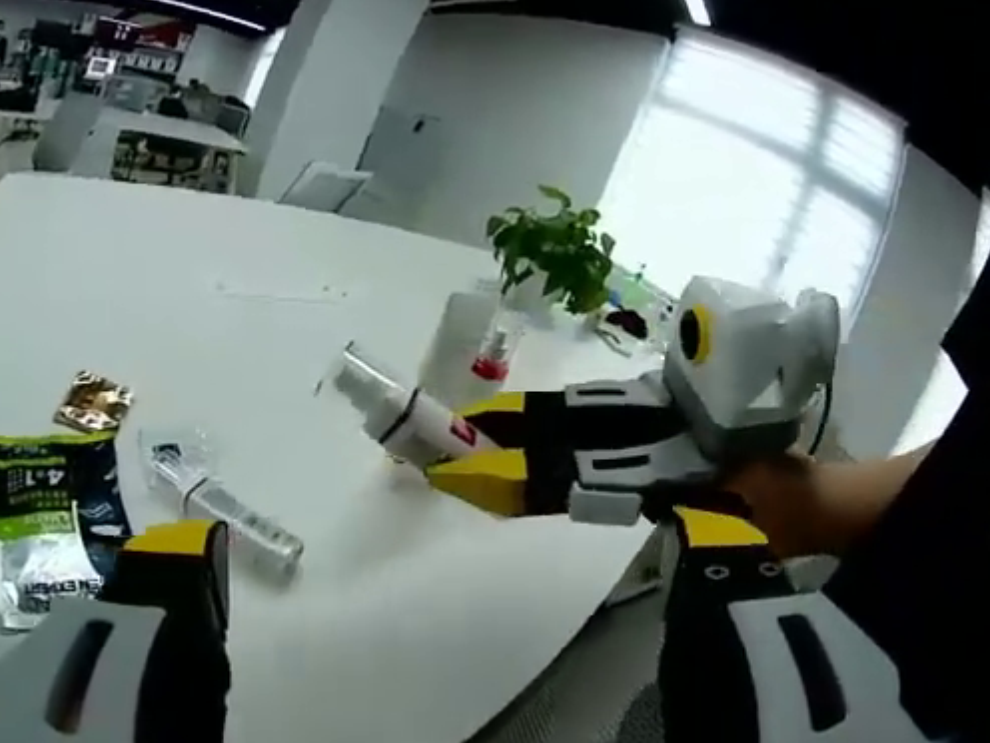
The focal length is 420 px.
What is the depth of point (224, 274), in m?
0.602
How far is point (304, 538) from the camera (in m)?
0.275
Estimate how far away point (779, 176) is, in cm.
179.8
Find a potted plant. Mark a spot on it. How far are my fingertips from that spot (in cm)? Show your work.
Where the fingertips would meet: pixel (434, 489), depth ≈ 12.4 cm
Potted plant: pixel (559, 246), depth ≈ 104.2 cm
Ahead = object depth - fingertip depth = 104.2 - 12.4 = 91.8 cm
Right of the fingertips ≈ 30.3 cm
Down from the fingertips ≈ -25.5 cm
Straight-line distance = √(ahead² + right² + down²) = √(91.8² + 30.3² + (-25.5)²) = 100.0 cm
